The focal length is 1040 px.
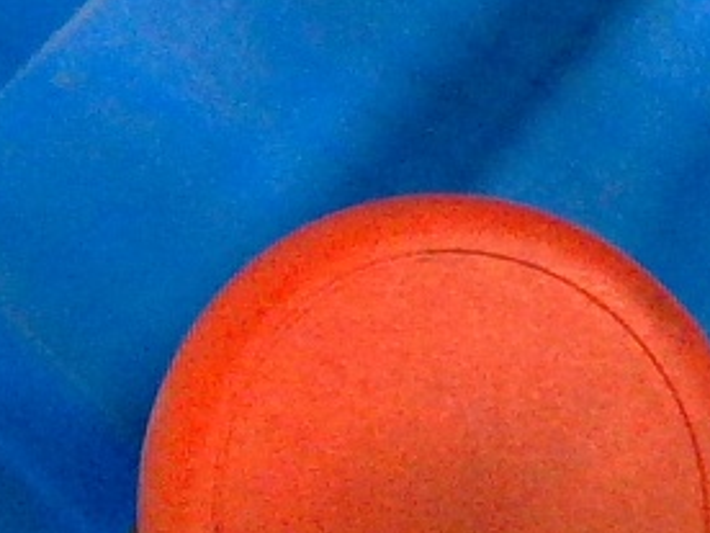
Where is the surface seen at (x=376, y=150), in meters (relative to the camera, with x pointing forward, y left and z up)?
(0.348, -0.008, 0.039)

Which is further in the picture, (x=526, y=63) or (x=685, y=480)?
(x=526, y=63)

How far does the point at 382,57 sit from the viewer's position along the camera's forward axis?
35.9 centimetres

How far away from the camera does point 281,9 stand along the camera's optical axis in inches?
14.44

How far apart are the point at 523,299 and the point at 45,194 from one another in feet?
0.996

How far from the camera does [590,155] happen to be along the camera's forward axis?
34.3 cm

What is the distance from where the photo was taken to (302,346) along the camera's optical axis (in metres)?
0.063

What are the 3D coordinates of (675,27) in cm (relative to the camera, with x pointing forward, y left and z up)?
(35.5, -11.1, 8.3)

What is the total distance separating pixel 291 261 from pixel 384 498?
0.016 metres

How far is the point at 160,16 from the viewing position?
0.367 metres

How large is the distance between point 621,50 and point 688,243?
0.072 metres

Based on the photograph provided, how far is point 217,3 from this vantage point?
0.368 metres

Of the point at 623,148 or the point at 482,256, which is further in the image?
the point at 623,148

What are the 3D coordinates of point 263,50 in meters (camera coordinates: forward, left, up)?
(0.362, 0.032, 0.077)

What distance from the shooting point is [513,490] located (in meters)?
0.067

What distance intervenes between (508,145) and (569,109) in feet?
0.081

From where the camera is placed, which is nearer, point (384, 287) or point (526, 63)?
point (384, 287)

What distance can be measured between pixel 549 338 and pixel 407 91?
0.298 metres

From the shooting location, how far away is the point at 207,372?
0.066 m

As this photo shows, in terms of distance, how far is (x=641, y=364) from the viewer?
0.218 ft
